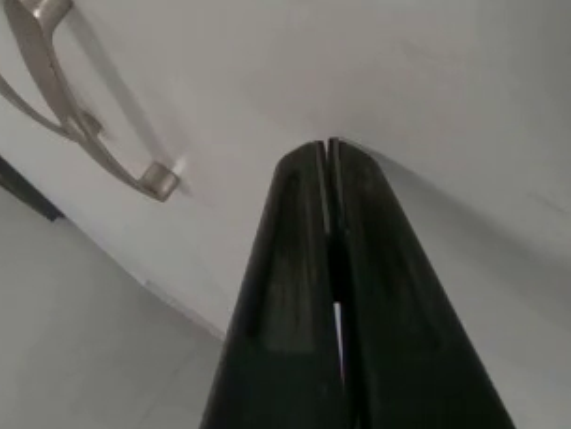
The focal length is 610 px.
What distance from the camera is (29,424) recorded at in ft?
2.893

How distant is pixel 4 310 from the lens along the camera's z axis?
37.07 inches

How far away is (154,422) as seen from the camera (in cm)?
86.5

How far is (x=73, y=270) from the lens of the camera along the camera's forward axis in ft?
3.102

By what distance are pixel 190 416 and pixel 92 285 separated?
0.808ft

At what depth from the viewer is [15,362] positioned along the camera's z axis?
2.993 feet

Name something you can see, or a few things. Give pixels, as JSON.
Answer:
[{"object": "handles", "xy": [34, 66]}]

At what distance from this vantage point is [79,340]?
0.908 meters

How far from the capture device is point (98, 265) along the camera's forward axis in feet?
3.091

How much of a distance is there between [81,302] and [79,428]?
179mm

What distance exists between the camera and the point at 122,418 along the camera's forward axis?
2.850 feet

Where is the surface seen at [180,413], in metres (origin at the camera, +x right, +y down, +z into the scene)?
(-0.148, 0.279, 0.868)

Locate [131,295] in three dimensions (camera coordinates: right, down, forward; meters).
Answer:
(-0.230, 0.120, 0.920)

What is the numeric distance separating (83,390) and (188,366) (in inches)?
6.13
